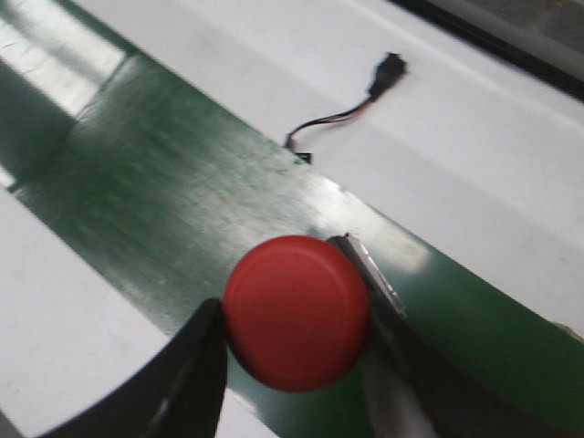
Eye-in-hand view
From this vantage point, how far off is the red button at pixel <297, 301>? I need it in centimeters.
Somewhere near 10.8 cm.
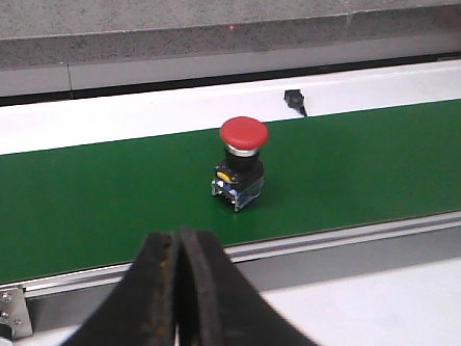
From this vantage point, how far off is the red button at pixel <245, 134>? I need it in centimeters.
Somewhere near 39.4 cm.
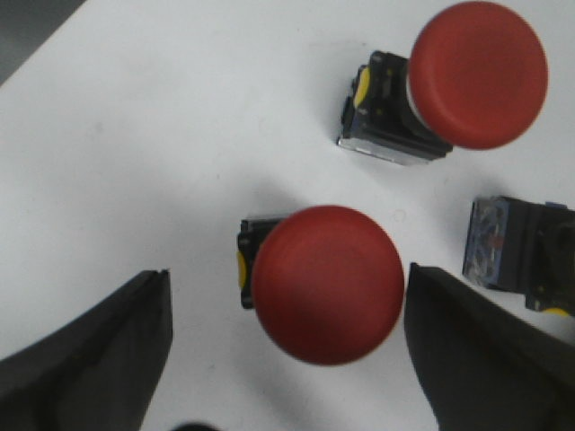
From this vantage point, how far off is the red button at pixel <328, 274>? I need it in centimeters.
Somewhere near 10.7 cm.
